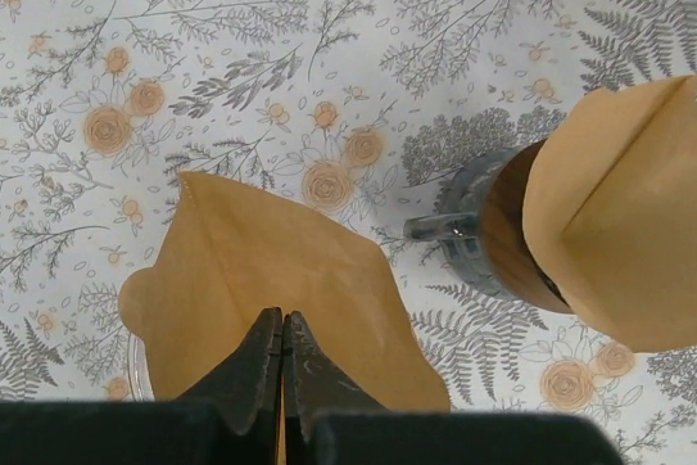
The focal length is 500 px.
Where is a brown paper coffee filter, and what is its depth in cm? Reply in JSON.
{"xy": [610, 204], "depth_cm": 25.6}
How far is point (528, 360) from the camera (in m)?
0.381
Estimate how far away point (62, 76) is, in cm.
40.3
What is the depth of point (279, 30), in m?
0.390
